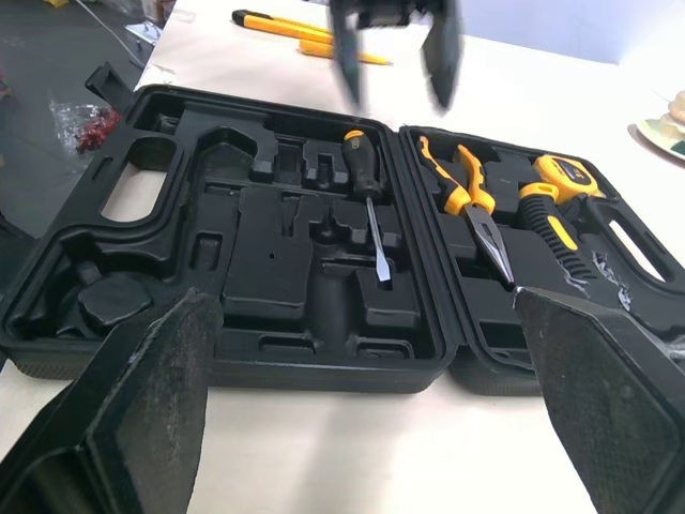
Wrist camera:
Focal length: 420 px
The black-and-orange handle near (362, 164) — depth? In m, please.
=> That's 0.291 metres.
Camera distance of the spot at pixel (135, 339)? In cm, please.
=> Its depth is about 6.8 centimetres.
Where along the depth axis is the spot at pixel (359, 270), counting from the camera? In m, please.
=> Close to 0.228 metres.
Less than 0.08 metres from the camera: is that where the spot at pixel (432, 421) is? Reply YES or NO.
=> NO
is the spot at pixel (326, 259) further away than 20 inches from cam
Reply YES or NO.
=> NO
